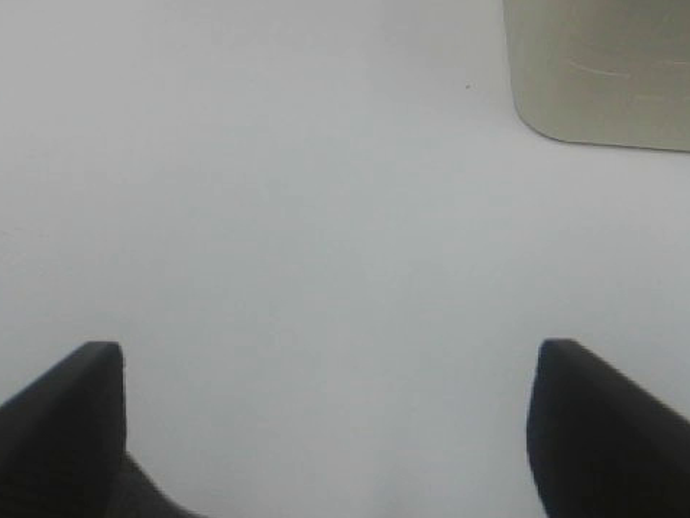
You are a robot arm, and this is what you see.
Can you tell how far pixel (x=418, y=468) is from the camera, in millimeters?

323mm

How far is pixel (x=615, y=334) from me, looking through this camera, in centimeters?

35.8cm

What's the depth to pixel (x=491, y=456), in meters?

0.326m

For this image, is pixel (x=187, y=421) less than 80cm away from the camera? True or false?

true

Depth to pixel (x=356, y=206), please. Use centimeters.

39.0cm

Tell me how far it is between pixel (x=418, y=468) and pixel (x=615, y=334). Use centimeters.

11.7cm

